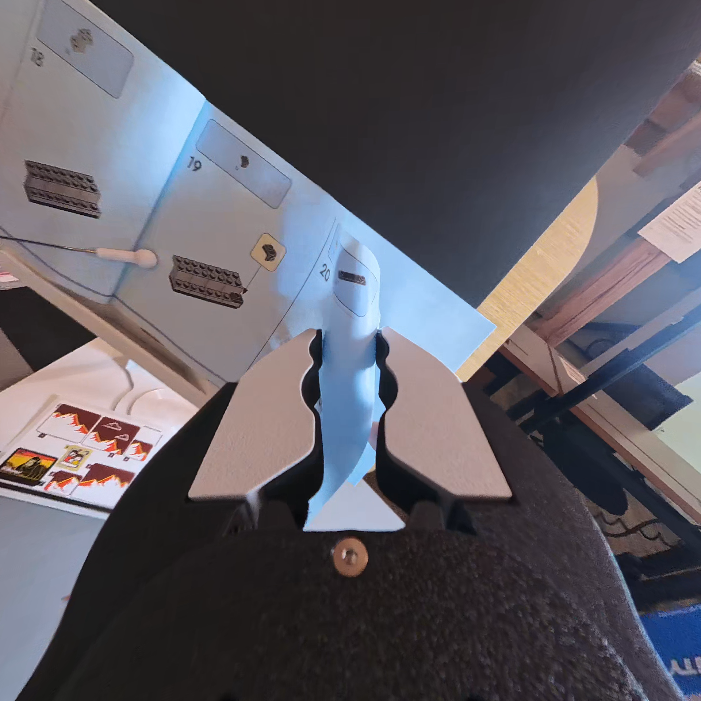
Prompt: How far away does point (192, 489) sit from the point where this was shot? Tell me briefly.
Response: Seen from the camera, point (192, 489) lies at a depth of 64 mm.

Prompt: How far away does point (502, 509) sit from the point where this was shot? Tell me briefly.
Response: Seen from the camera, point (502, 509) lies at a depth of 60 mm.

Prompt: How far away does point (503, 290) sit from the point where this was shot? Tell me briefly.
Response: Seen from the camera, point (503, 290) lies at a depth of 154 mm.

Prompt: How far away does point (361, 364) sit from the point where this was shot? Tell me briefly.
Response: Seen from the camera, point (361, 364) lies at a depth of 125 mm.

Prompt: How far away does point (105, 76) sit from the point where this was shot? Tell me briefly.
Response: Seen from the camera, point (105, 76) lies at a depth of 138 mm.

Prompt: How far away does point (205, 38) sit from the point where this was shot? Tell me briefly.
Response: Seen from the camera, point (205, 38) lies at a depth of 143 mm.

